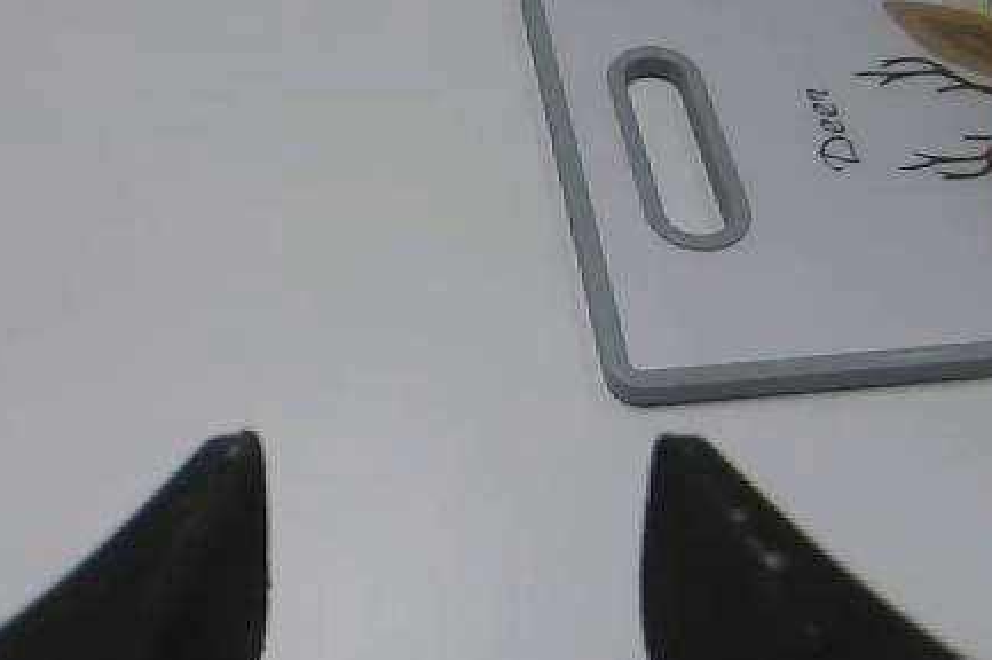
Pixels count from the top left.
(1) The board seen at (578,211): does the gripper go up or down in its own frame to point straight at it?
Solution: Go down.
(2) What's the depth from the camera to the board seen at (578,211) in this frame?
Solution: Around 17.0 inches.
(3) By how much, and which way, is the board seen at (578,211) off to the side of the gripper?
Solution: That's 2.0 inches to the right.
